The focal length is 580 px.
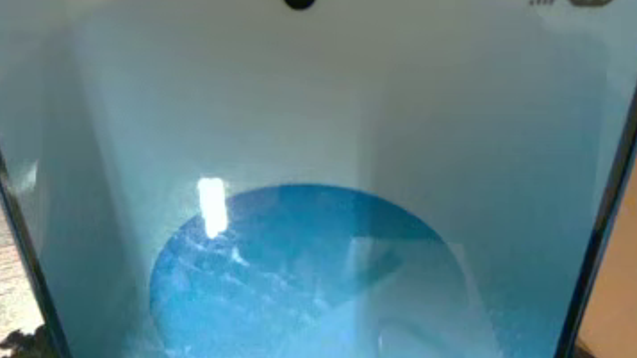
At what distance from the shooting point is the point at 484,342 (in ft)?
0.26

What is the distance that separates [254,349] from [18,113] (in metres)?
0.04

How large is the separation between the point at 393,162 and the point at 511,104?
0.01 metres

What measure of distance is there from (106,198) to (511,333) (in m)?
0.06

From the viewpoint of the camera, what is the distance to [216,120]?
0.06 metres

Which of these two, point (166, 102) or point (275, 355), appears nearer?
point (166, 102)

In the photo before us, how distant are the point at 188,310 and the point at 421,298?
0.03 meters

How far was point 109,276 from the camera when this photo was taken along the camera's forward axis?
77mm

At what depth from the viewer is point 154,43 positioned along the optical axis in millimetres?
59

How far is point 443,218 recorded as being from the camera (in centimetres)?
7.0

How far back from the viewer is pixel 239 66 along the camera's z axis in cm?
6.1

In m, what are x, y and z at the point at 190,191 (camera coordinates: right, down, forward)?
(-0.015, 0.001, 0.069)

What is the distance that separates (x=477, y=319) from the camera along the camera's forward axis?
0.256 ft

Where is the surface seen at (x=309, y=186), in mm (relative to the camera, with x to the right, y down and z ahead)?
(-1, 1, 68)

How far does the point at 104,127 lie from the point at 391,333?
0.151ft

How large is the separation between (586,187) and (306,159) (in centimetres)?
3.2

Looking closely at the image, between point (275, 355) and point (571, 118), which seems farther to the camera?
point (275, 355)

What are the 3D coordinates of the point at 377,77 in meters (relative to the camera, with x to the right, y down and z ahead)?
(0.006, -0.011, 0.061)

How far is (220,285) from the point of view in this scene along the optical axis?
0.08 m

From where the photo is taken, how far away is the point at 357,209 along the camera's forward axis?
0.229 feet
